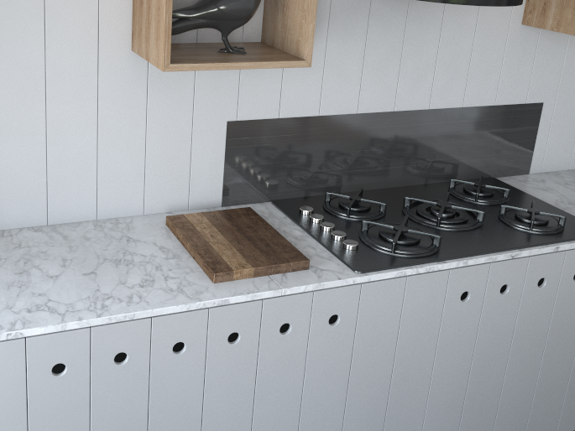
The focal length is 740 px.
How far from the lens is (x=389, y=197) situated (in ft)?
8.83

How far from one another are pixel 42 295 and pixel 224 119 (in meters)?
0.84

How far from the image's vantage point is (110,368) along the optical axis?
184cm

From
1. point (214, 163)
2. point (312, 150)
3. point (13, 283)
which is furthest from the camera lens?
point (312, 150)

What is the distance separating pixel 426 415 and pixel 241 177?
957 millimetres

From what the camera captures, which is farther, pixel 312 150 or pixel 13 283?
pixel 312 150

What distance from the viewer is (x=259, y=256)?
2099mm

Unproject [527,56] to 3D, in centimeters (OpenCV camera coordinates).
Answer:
(90, -60, 285)

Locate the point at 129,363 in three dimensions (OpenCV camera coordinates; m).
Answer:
(-0.39, 0.37, 1.86)

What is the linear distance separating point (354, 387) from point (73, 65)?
1.25m

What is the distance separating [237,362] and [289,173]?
2.53ft

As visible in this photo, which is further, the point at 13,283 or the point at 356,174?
the point at 356,174

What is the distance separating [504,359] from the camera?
8.30 ft

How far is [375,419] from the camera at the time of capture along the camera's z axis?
236 cm

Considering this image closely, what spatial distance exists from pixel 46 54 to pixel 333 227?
40.1 inches

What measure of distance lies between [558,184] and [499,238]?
712mm

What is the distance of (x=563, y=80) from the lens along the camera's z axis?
118 inches

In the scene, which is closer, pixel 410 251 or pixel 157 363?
pixel 157 363

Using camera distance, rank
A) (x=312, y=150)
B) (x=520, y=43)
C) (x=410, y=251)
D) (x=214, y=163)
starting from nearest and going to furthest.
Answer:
1. (x=410, y=251)
2. (x=214, y=163)
3. (x=312, y=150)
4. (x=520, y=43)

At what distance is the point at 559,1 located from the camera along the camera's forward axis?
2.62 meters

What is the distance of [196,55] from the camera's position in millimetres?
2025

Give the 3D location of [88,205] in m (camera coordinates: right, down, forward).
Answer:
(-0.61, -0.03, 2.26)

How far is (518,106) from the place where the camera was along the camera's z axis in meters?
2.92
